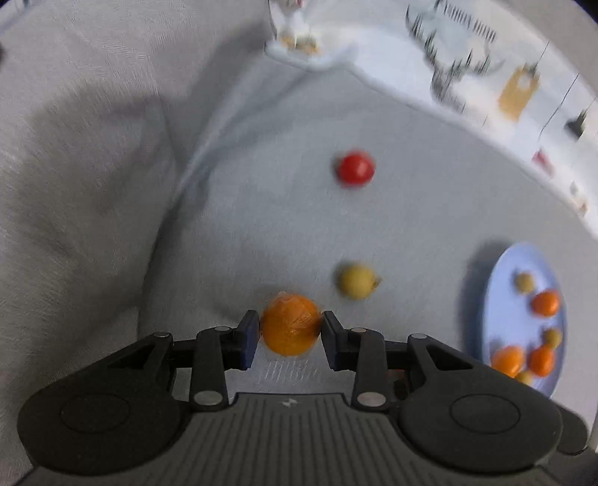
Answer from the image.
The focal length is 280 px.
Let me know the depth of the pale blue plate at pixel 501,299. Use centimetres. 24.0 centimetres
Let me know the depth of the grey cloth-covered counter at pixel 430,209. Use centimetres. 25.9 centimetres
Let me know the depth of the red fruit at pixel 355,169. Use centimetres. 22.9 centimetres
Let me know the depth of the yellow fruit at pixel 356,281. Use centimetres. 20.0 centimetres
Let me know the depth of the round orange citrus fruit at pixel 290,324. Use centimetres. 14.0 centimetres
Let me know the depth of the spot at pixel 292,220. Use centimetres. 22.8 centimetres
